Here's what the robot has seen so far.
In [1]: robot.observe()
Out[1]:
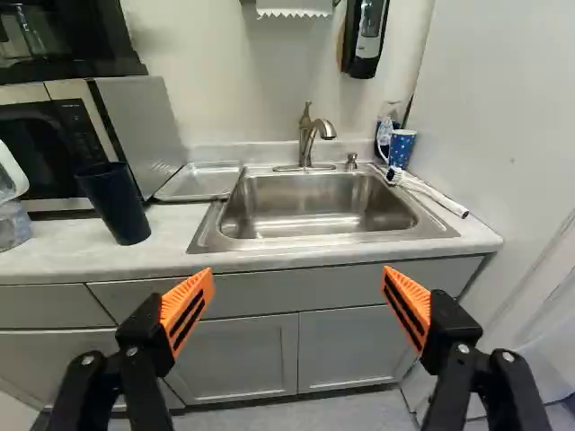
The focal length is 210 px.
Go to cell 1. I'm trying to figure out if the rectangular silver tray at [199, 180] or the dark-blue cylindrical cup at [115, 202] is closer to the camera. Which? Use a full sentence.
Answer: When the rectangular silver tray at [199, 180] and the dark-blue cylindrical cup at [115, 202] are compared by distance to the camera, the closer is the dark-blue cylindrical cup.
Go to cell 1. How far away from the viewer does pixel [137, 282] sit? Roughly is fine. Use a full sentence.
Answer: Measured from the camera, pixel [137, 282] is 46 centimetres away.
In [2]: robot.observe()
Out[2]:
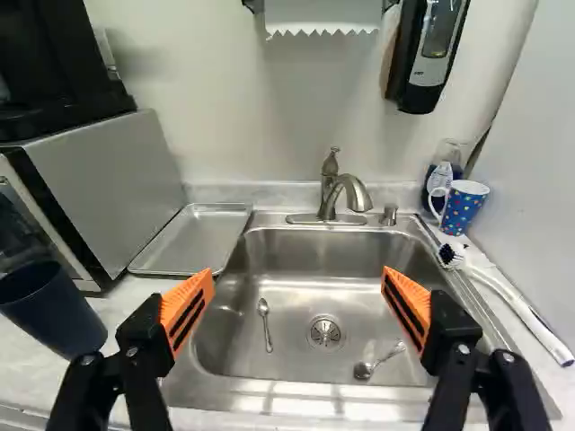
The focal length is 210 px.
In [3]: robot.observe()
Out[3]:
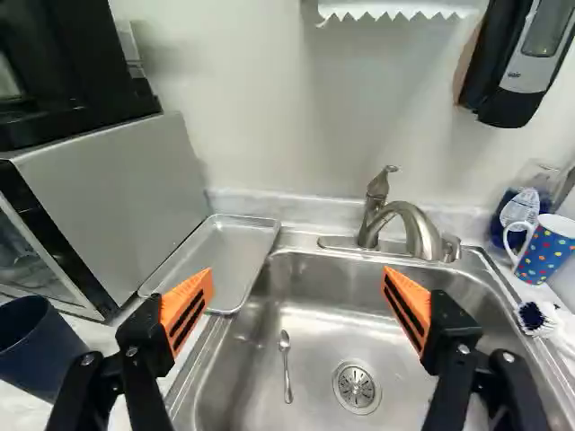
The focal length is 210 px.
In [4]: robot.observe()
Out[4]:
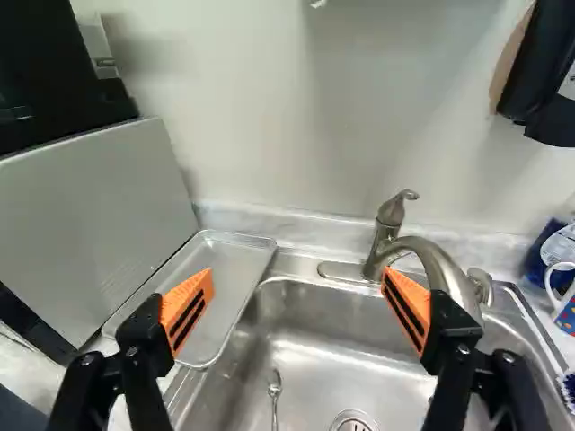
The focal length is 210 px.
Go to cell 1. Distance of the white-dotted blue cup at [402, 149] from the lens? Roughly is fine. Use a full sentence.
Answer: The z-distance from the camera to the white-dotted blue cup at [402, 149] is 81 centimetres.
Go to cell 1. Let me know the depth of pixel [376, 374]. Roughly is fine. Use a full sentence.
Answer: Pixel [376, 374] sits 87 centimetres from the camera.
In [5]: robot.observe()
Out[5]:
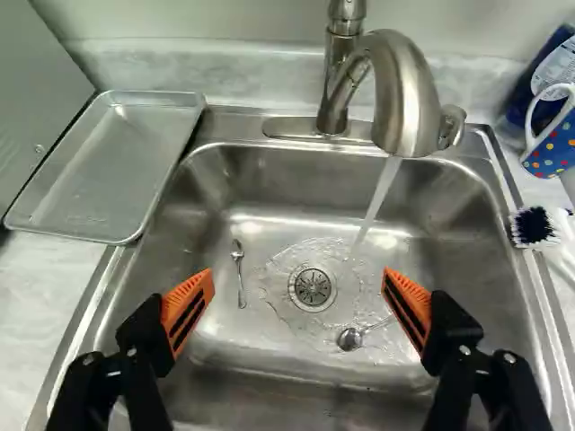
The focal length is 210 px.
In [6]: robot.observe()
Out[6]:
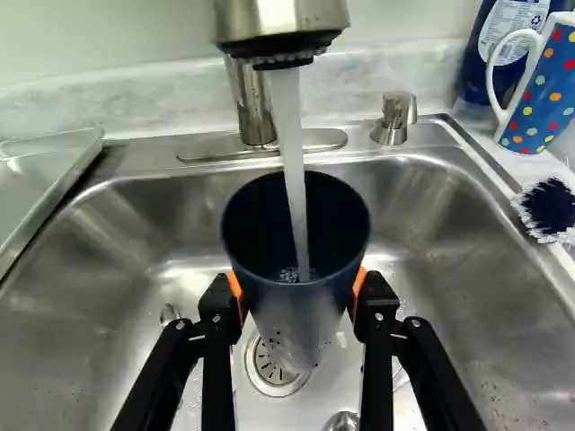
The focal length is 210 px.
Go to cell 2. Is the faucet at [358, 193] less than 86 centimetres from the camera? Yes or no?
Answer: Yes.
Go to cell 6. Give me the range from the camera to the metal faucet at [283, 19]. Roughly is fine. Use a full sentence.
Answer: The distance between the lens and the metal faucet at [283, 19] is 6 centimetres.
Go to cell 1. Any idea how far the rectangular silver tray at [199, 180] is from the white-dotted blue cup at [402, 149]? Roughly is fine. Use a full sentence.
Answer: From the rectangular silver tray at [199, 180] to the white-dotted blue cup at [402, 149] it is 77 centimetres.
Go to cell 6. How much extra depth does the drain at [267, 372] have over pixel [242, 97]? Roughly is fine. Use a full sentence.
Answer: Relative to the camera, the drain at [267, 372] is deeper than pixel [242, 97] by 8 centimetres.
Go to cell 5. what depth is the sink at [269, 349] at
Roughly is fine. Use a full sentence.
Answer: From where the picture was taken, the sink at [269, 349] is about 44 centimetres away.
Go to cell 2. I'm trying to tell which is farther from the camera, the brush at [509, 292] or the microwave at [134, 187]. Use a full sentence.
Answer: Ranking the brush at [509, 292] and the microwave at [134, 187] by depth, the farther comes out as the microwave.
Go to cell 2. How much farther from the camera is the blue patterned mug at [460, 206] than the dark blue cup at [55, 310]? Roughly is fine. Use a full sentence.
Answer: Seen from the camera, the blue patterned mug at [460, 206] lies further off than the dark blue cup at [55, 310] by about 27 centimetres.
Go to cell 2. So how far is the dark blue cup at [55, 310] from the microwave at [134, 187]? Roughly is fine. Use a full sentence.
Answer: The distance of the dark blue cup at [55, 310] from the microwave at [134, 187] is about 30 centimetres.
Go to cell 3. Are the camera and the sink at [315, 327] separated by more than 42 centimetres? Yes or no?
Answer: Yes.
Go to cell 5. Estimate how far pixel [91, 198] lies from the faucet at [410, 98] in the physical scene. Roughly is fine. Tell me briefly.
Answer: Straight-line distance, the faucet at [410, 98] to pixel [91, 198]: 47 centimetres.
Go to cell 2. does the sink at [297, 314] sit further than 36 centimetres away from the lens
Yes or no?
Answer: Yes.
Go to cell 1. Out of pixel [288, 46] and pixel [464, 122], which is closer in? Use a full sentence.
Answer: Of pixel [288, 46] and pixel [464, 122], the camera is closer to pixel [464, 122].
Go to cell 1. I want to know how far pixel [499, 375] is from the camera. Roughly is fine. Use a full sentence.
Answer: The estimated depth of pixel [499, 375] from the camera is 10 centimetres.
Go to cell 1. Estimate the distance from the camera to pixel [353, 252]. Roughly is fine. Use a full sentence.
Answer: Pixel [353, 252] appears at a camera distance of 48 centimetres.
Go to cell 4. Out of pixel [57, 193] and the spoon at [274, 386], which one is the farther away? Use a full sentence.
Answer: Seen from the camera, of pixel [57, 193] and the spoon at [274, 386] the further one is the spoon at [274, 386].
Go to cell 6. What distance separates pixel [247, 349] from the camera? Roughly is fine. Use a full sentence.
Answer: The camera sees pixel [247, 349] at a depth of 36 centimetres.
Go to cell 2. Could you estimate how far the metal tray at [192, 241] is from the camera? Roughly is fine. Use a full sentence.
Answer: The distance between the lens and the metal tray at [192, 241] is 62 centimetres.
